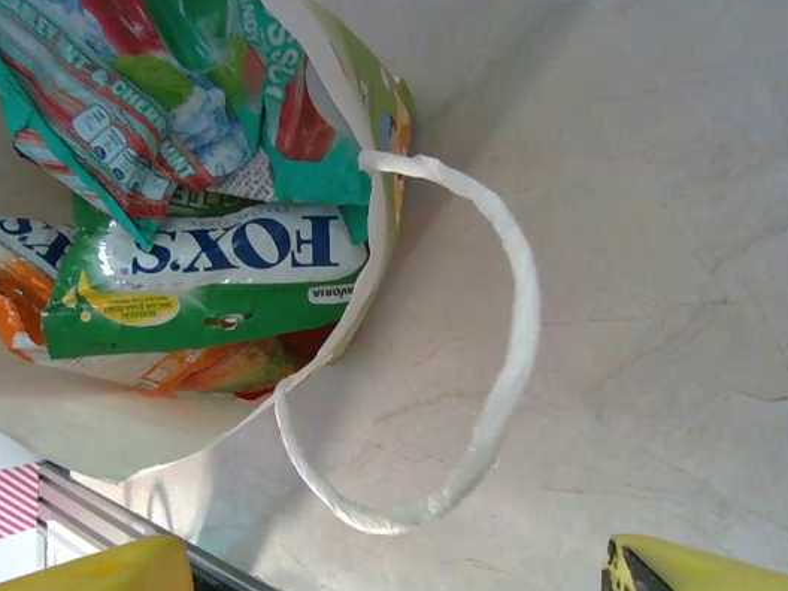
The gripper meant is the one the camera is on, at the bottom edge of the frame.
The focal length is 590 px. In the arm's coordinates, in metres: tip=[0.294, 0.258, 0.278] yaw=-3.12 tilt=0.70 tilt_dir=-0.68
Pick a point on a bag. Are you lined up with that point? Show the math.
Bag: pixel (105, 432)
Spot straight below the gripper: (659, 395)
Offset right in the image ≈ -0.198 m
Offset up in the image ≈ -0.008 m
Image right, in the arm's axes = (cos(yaw), sin(yaw)) = (cos(-3.12), sin(-3.12)) = (-1.000, -0.022)
Image up, in the arm's axes = (-sin(yaw), cos(yaw)) = (0.022, -1.000)
Move = offset right × image right + offset up × image up = -0.198 × (-1.000, -0.022) + (-0.008) × (0.022, -1.000) = (0.198, 0.012) m
New position = tip + move = (0.294, 0.258) + (0.198, 0.012) = (0.492, 0.270) m
Length of the move = √(0.198² + 0.012²) = 0.198 m
Lined up (within 0.02 m)? 0.198 ≥ 0.02, so no
